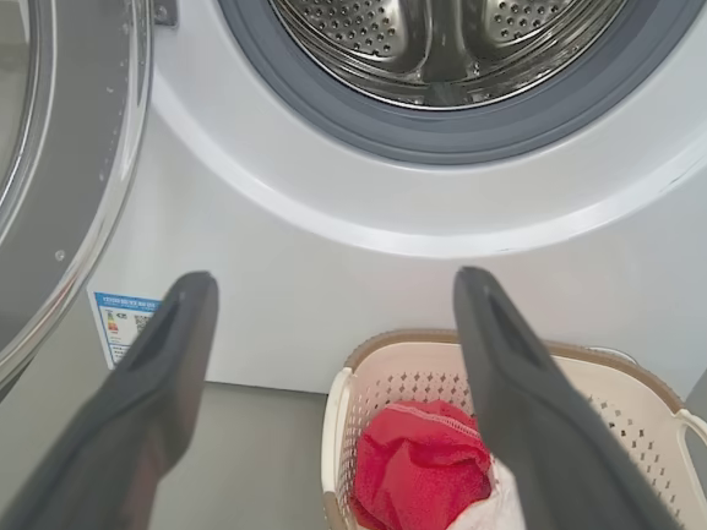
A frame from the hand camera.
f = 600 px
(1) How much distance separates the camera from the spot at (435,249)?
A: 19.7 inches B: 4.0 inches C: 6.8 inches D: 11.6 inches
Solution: A
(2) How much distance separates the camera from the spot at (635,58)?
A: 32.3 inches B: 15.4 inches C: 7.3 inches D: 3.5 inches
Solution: B
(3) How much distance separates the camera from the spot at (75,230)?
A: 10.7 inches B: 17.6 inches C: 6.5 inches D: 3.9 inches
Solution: A
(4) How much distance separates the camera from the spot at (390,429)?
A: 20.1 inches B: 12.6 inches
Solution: A
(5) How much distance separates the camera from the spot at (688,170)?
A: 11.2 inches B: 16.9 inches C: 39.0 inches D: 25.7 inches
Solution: B
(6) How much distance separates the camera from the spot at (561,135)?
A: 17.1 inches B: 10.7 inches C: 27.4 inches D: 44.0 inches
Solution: A
